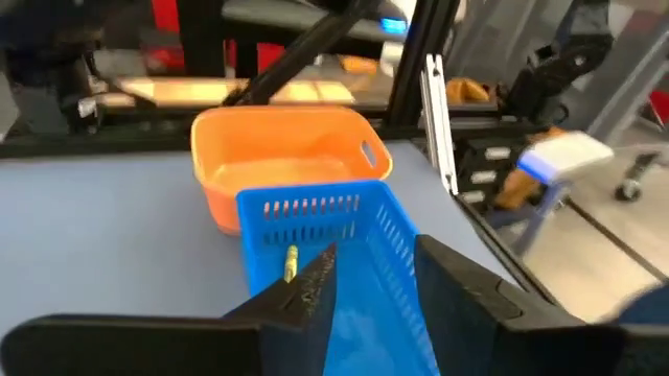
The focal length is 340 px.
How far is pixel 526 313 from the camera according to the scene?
0.193ft

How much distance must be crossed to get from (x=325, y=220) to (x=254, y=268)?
9.5cm

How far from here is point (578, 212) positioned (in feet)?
5.987

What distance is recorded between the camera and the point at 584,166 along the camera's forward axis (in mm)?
666

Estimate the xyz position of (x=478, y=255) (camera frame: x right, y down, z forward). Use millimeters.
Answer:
(126, 57, 302)

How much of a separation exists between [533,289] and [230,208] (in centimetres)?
25.3

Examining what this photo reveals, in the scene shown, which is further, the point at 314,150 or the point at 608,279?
the point at 608,279

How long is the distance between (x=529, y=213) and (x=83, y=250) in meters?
0.921

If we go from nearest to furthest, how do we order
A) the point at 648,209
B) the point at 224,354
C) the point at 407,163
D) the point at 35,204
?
the point at 224,354, the point at 35,204, the point at 407,163, the point at 648,209

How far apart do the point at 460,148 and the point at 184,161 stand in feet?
1.187

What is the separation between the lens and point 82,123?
1.015 ft

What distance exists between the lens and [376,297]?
24.8cm

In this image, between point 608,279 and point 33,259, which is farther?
point 608,279

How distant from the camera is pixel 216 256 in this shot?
0.252m

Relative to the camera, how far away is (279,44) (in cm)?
63.7

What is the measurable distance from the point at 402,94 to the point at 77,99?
1.075 feet

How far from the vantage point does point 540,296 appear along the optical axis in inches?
10.88

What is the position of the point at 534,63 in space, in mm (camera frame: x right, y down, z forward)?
(286, -187, 487)

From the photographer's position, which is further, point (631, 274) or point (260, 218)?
point (631, 274)

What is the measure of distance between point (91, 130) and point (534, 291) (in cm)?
42.2

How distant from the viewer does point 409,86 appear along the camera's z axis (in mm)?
393

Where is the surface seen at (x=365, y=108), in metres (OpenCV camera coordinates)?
(0.036, -0.107, 0.435)

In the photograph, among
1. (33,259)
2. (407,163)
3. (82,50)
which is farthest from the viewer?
(407,163)
